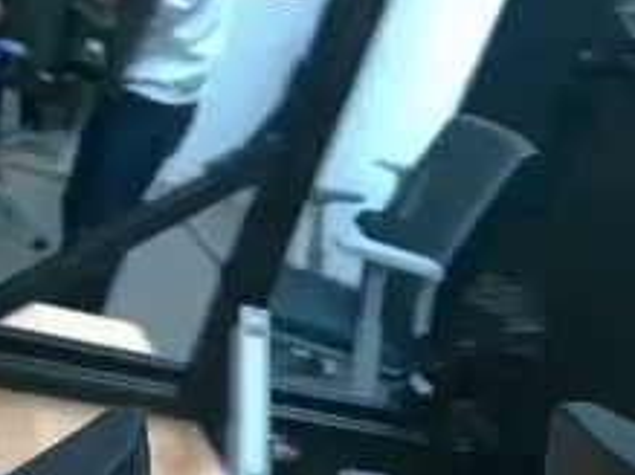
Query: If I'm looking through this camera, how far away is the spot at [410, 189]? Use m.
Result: ~2.582 m.
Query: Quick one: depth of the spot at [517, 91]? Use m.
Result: ~3.026 m.
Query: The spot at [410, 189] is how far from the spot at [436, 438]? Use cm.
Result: ~175.3 cm.
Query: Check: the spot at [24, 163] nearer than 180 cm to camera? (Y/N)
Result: N.
